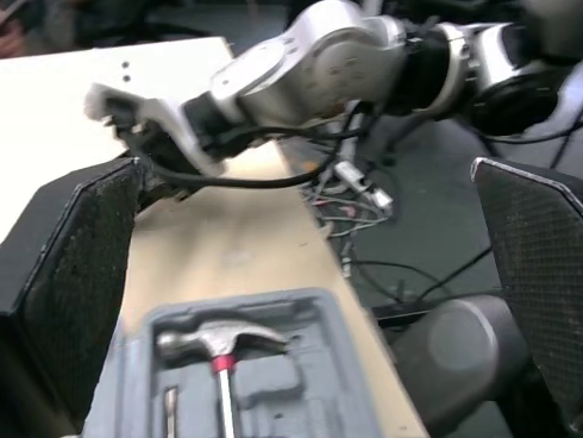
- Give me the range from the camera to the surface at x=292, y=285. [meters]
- About 0.33 meters.
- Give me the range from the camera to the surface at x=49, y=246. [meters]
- About 0.06 meters.
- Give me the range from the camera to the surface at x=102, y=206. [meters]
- About 0.08 meters.
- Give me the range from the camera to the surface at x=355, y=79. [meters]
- About 0.32 meters.
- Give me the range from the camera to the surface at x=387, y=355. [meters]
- About 0.29 meters.
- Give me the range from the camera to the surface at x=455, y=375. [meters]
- About 0.44 meters.
